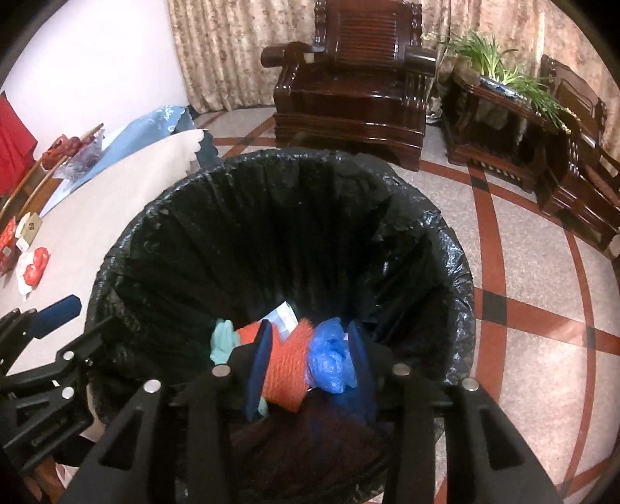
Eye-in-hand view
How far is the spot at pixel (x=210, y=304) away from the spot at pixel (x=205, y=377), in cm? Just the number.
28.5
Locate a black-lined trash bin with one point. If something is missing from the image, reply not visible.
(x=452, y=255)
